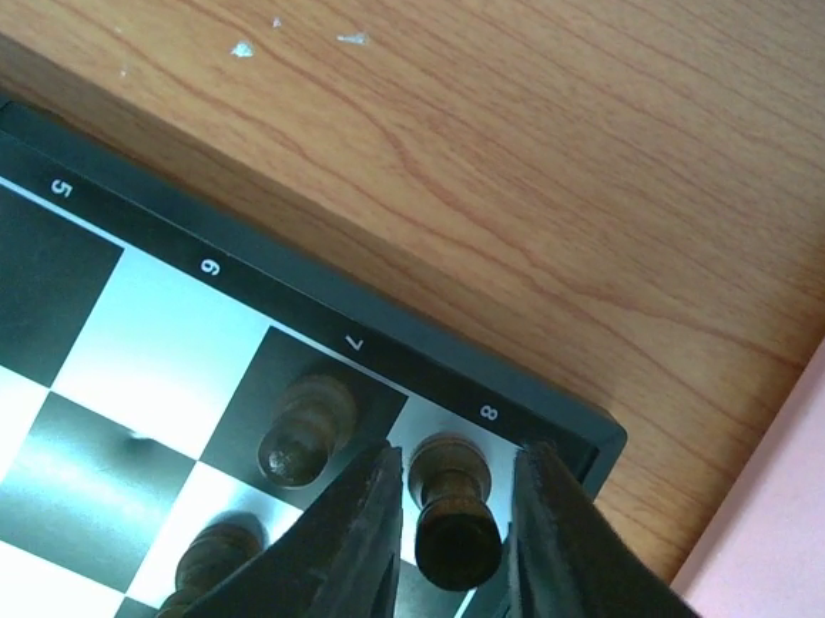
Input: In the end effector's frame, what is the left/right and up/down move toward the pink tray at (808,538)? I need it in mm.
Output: 88 mm to the right, 49 mm down
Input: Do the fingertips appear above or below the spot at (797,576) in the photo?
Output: above
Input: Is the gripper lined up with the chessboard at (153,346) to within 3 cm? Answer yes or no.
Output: no
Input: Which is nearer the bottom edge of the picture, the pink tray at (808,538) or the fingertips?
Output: the pink tray at (808,538)
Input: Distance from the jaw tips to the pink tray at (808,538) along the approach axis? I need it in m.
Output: approx. 0.027 m
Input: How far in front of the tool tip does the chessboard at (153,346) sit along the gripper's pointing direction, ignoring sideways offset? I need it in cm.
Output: approx. 2.0 cm
